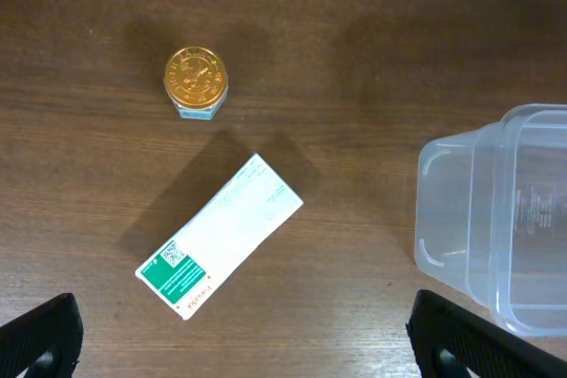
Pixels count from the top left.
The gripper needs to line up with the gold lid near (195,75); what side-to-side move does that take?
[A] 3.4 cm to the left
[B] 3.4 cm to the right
A

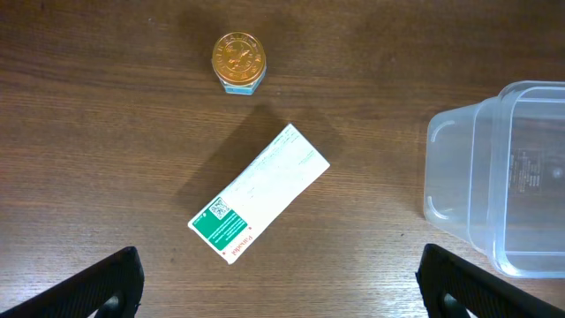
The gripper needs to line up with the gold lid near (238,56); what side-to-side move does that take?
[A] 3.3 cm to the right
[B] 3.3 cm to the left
B

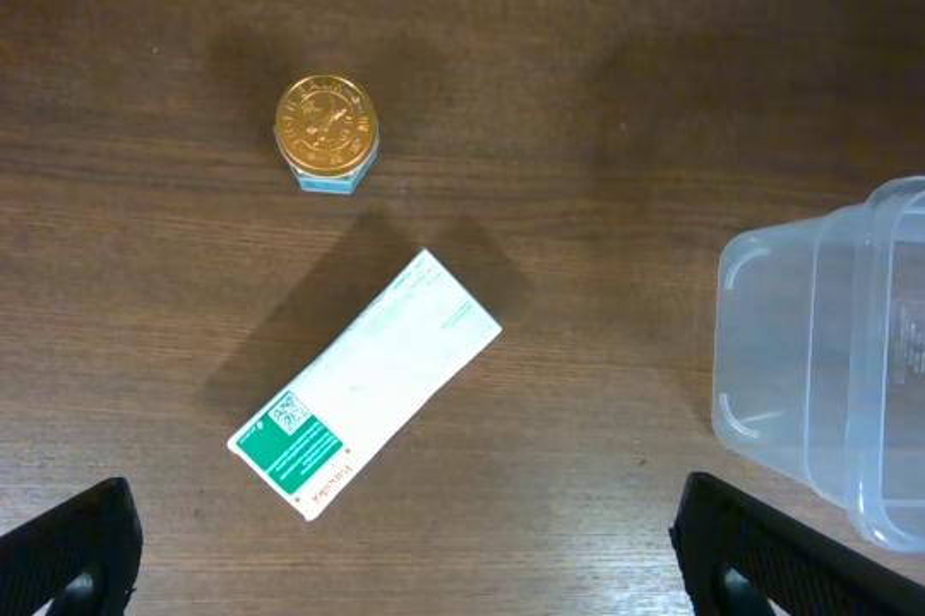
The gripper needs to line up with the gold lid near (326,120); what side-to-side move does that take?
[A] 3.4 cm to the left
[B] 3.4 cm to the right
A

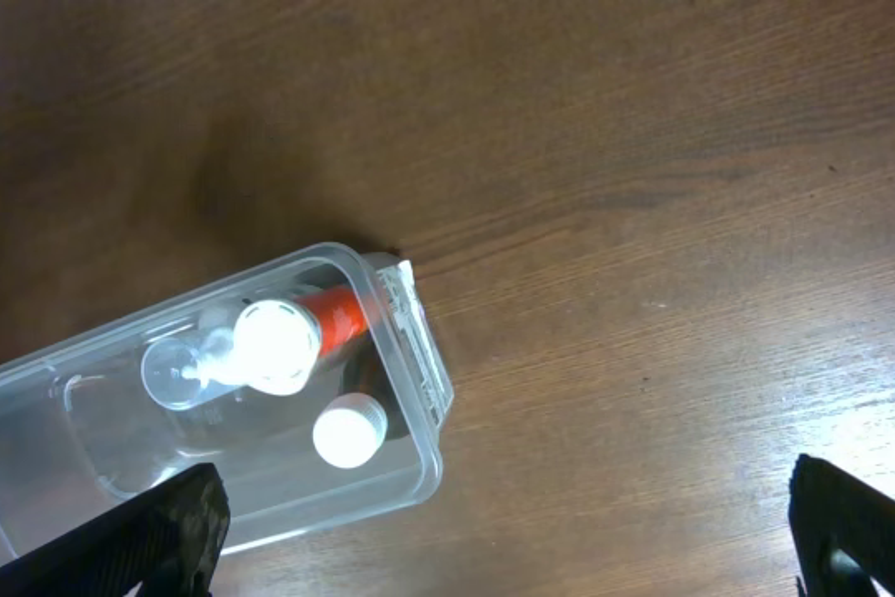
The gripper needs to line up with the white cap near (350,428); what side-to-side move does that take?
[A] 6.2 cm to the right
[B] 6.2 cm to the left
B

